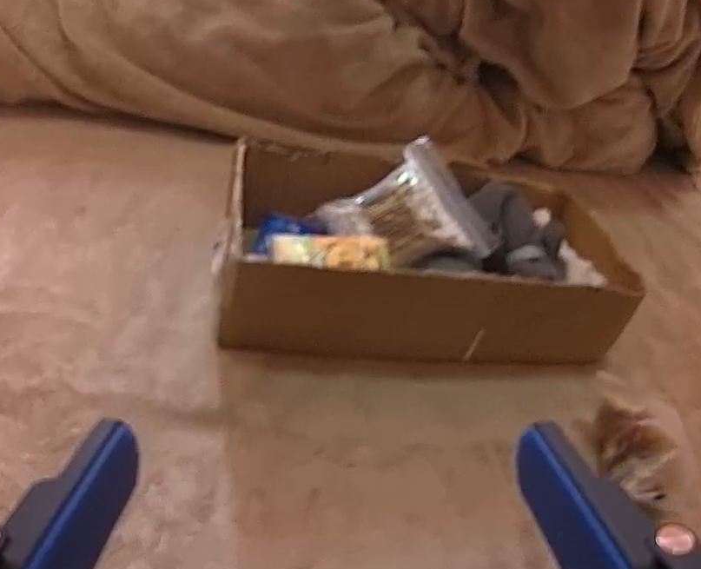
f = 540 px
camera proximity the low cardboard box @ x=414, y=314 vs the spot at pixel x=72, y=43 ... the low cardboard box @ x=414, y=314
how much farther the spot at pixel x=91, y=267 is than the spot at pixel x=305, y=498 ... 7.6 centimeters
depth reading for the heaped brown duvet @ x=284, y=14 ... 43.4 centimeters
the spot at pixel x=31, y=151 depth value ... 41.3 centimeters
depth to the spot at pixel x=128, y=320 ... 28.2 centimeters
the low cardboard box @ x=414, y=314 ↔ the spot at pixel x=305, y=498 distance ... 11.0 centimeters
the spot at pixel x=258, y=482 observed depth ... 23.3 centimeters
the spot at pixel x=230, y=131 distance to camera ... 48.1 centimeters
